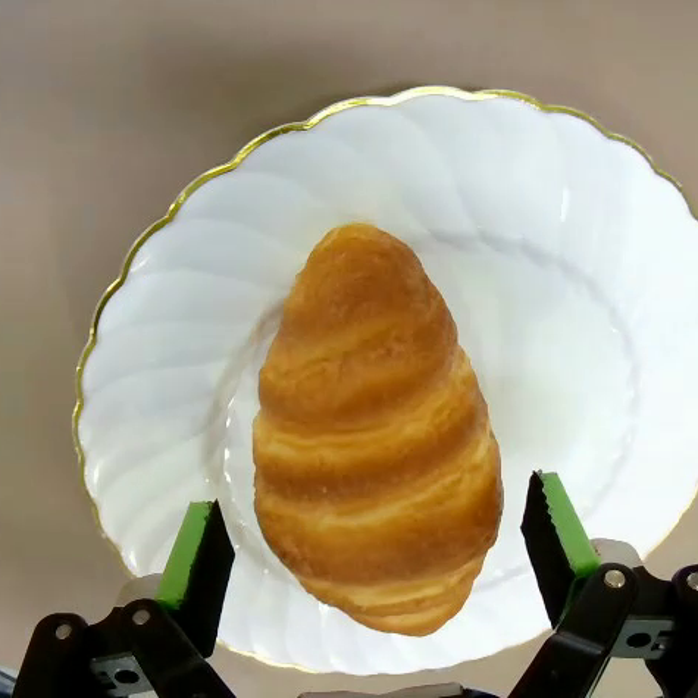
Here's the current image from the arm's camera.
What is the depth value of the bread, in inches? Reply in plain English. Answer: 4.6 inches from the camera.
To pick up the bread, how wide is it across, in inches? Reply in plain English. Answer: My estimate is 2.4 inches.
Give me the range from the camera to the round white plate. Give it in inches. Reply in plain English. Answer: Maybe 5.7 inches.
